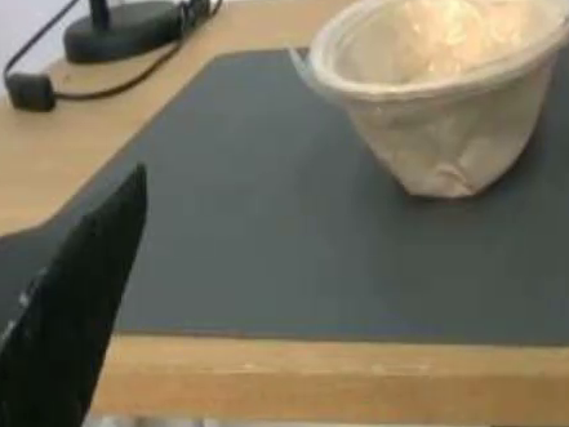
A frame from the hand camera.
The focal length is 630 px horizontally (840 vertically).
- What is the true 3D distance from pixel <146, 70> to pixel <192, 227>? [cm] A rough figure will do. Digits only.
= 31
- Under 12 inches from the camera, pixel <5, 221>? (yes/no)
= no
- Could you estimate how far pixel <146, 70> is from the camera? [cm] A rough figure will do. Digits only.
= 66
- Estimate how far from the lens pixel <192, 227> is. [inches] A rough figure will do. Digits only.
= 15
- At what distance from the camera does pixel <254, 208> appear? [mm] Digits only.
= 389
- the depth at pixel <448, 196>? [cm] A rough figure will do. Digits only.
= 35
